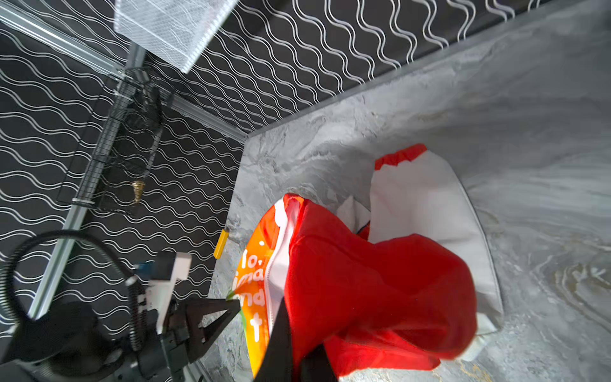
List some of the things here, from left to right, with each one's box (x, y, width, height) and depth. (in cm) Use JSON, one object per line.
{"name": "black wire basket", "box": [58, 68, 115, 147], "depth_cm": 61.8}
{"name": "yellow plastic object", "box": [214, 229, 15, 30], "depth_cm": 72.8}

